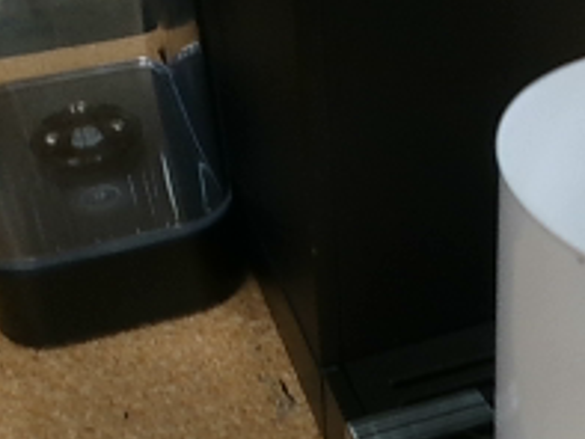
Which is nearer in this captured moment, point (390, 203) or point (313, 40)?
point (313, 40)

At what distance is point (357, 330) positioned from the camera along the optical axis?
0.696 feet

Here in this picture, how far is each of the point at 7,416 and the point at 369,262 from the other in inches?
4.55

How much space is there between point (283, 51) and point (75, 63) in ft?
0.242

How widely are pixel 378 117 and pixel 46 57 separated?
9.2 centimetres

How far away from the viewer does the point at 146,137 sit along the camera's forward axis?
24.8cm

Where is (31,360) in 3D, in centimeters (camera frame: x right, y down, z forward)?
(-7.6, 4.1, 27.0)

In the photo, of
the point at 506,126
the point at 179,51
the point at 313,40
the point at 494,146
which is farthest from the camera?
the point at 179,51

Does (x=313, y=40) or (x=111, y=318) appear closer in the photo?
(x=313, y=40)

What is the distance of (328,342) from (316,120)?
0.192 feet

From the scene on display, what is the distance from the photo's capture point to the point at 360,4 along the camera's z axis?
168 mm

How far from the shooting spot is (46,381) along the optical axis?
0.263m

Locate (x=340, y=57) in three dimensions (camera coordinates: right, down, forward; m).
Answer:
(0.009, -0.031, 0.173)

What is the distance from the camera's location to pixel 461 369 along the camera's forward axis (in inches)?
8.36

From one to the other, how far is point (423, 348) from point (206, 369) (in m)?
0.072

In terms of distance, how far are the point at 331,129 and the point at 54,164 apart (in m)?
0.095

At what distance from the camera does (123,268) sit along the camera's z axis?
0.866 feet

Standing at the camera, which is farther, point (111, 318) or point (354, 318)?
point (111, 318)

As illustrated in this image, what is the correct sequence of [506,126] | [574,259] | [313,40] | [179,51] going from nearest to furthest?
[574,259], [506,126], [313,40], [179,51]

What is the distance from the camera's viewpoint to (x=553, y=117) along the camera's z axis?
0.510 feet

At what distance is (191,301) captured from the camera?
277 millimetres

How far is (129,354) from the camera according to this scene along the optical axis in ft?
0.882

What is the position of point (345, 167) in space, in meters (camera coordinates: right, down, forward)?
(0.011, -0.011, 0.187)
